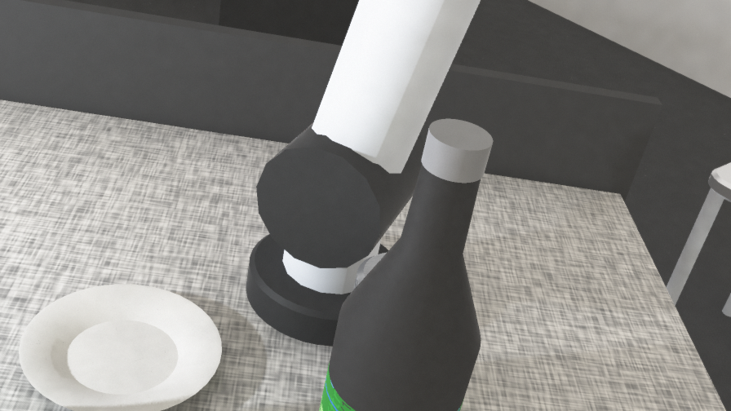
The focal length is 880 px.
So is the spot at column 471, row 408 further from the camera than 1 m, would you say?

no

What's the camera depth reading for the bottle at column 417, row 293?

0.426 m

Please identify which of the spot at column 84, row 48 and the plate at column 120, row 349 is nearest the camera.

the plate at column 120, row 349

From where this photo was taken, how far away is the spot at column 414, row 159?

0.709 m

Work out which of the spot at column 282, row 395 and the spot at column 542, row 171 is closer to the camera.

the spot at column 282, row 395

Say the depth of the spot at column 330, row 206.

0.658 m

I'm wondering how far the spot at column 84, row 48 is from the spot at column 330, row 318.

0.447 m

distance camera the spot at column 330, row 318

0.700 m

